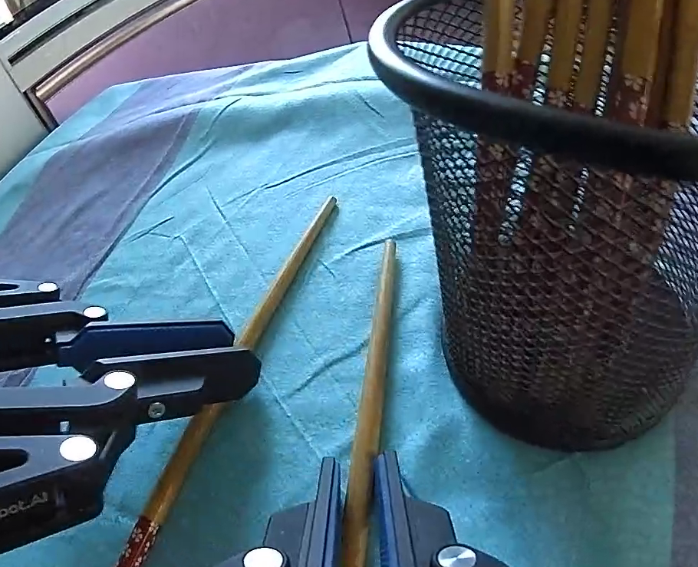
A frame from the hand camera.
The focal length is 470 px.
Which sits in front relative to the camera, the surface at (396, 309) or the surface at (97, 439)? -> the surface at (97, 439)
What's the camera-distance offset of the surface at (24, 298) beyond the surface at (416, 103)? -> 6.7 centimetres
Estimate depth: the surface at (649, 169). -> 4.6 centimetres
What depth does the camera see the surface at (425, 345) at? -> 14.8 centimetres
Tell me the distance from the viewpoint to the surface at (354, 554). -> 10.6 centimetres
